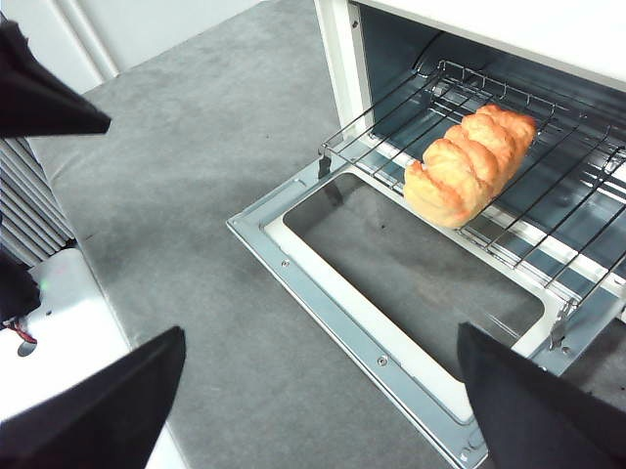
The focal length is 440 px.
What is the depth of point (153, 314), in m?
0.43
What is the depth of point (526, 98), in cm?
42.4
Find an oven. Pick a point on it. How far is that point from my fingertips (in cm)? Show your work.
Where the fingertips would meet: at (324, 338), depth ~ 12.3 cm
Oven: at (531, 271), depth ~ 34.2 cm
Forward = object depth - fingertip depth = 34.2 - 12.3 = 21.9 cm
Right of the fingertips ~ 16.1 cm
Down from the fingertips ~ 0.0 cm
Straight-line distance = sqrt(forward**2 + right**2 + down**2) = sqrt(21.9**2 + 16.1**2 + 0.0**2) = 27.2 cm
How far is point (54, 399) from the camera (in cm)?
8.3
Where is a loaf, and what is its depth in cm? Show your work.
Location: (468, 165)
Opposite edges: (418, 212), (522, 115)
Size in pixels = sqrt((522 - 418)**2 + (212 - 115)**2) = 142 px
True size ~ 10.3 cm
Depth = focal length * true size / size in pixels = 440 * 10.3 / 142 = 31.9 cm
